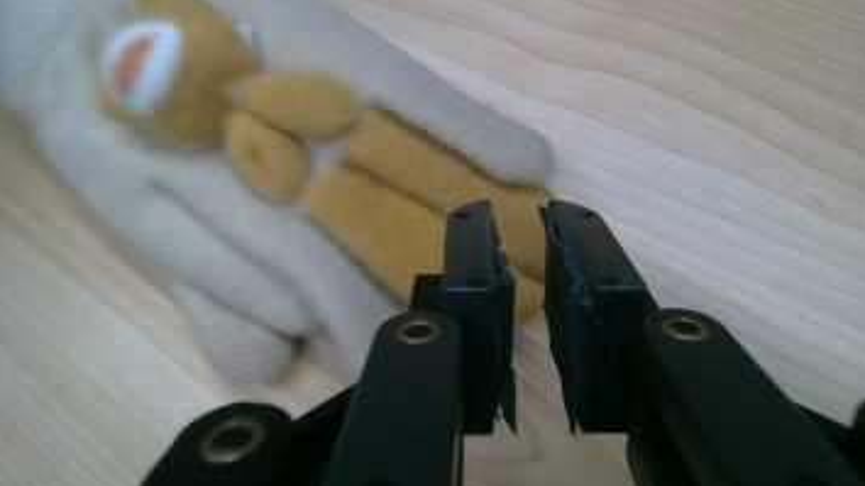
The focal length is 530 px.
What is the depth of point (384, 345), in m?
0.066
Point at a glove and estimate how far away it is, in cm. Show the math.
Position in the image: (270, 279)
Endpoints: (102, 220), (332, 8)
Size in pixels = √((332 - 102)² + (220 - 8)²) = 313 px
True size ≈ 8.9 cm
Distance = focal length × true size / size in pixels = 530 × 8.9 / 313 = 15.1 cm
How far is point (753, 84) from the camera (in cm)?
17.4
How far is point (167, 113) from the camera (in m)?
0.137
